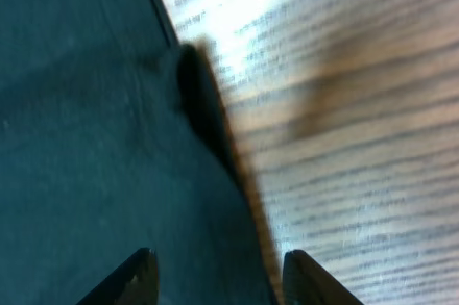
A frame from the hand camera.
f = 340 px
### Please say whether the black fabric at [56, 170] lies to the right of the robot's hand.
Nope

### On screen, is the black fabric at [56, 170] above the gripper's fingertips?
Yep

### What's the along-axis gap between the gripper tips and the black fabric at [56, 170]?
0.062 m

